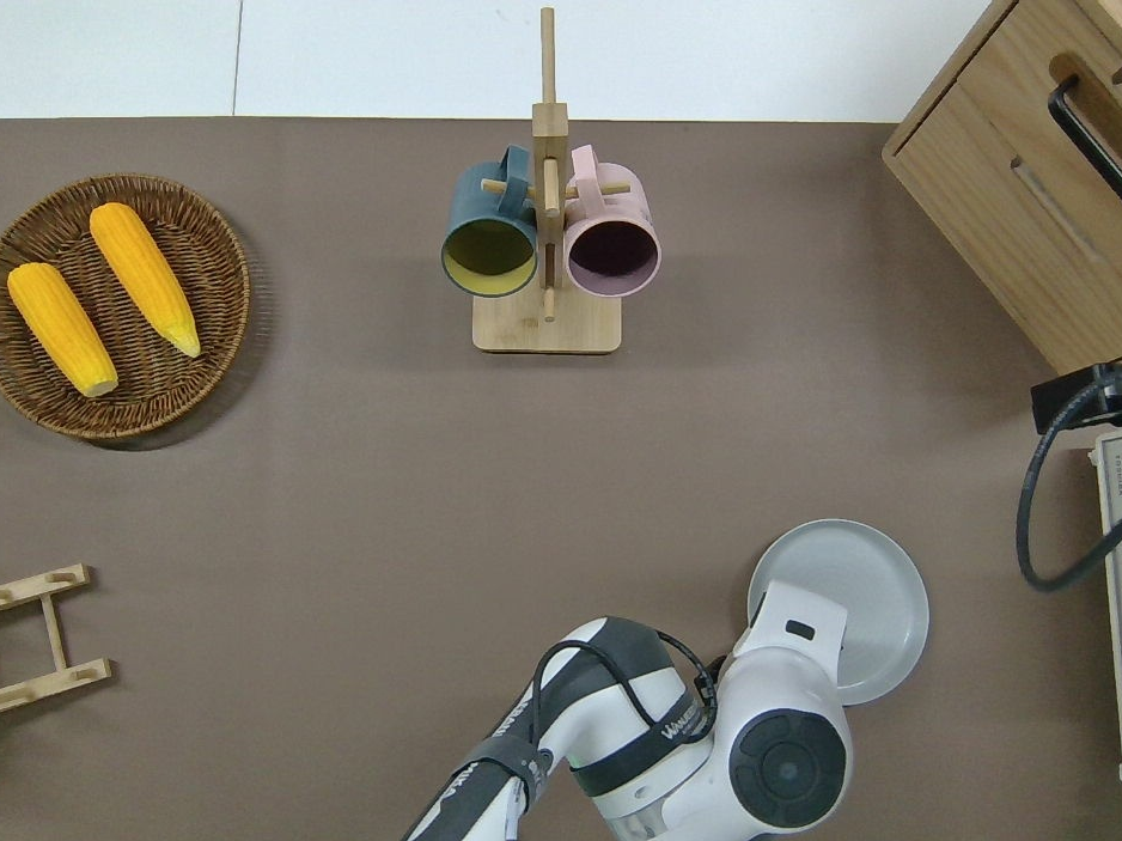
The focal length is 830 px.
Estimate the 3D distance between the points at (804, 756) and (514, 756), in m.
0.170
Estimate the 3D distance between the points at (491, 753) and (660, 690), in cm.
12.5
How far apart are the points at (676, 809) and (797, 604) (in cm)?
19.0
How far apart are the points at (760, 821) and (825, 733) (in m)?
0.064
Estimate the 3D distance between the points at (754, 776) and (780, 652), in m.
0.137
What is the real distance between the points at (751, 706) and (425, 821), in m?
0.204
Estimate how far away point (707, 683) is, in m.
0.758
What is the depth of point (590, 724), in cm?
53.1
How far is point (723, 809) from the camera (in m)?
0.501
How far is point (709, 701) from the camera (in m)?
0.754
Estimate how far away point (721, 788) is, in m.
0.499
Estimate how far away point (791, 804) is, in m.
0.485
